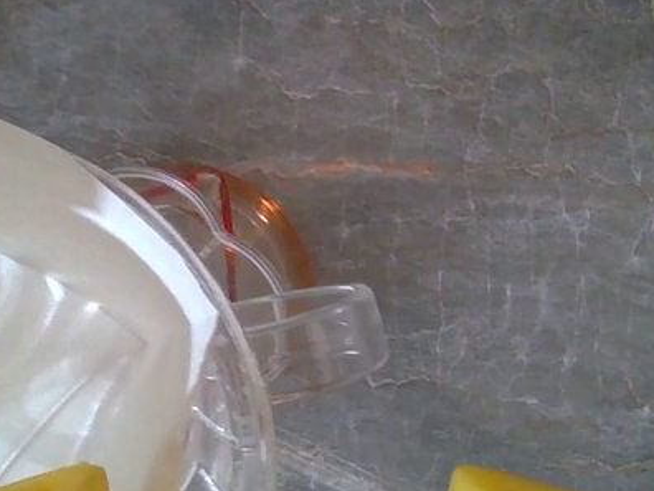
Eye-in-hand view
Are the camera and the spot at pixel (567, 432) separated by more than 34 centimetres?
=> nope
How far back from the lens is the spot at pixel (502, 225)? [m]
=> approximately 0.256 metres
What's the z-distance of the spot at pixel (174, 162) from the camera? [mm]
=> approximately 260 millimetres
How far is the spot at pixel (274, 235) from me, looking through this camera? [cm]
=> approximately 25.9 centimetres
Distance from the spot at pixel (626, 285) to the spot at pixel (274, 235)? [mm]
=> approximately 137 millimetres
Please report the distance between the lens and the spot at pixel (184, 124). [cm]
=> approximately 25.9 centimetres
